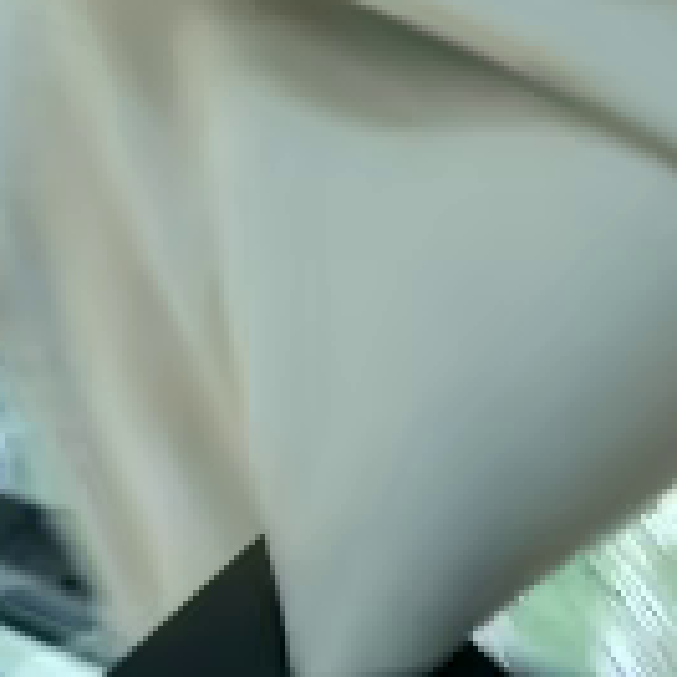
### How far away does the spot at pixel <53, 582> sit from the point where this was shot, in cm? Format: JSON
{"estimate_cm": 50.3}

### how far away is the spot at pixel <547, 654> from the camera in this shot
In cm, please. Format: JSON
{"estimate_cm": 35.8}

### How far is the spot at pixel <12, 628> from where the picture was taken, in cm? Format: JSON
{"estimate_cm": 53.2}

### Is the spot at pixel <12, 511> less than 110 centimeters out from the lens? Format: JSON
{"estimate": true}

### Figure out the depth difference between the spot at pixel <63, 582> and the closer spot at pixel <664, 587>
In cm, please. Format: JSON
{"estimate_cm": 16.8}

### Could you estimate how far the spot at pixel <78, 572> is from the camera, in cm? Format: JSON
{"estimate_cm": 48.9}

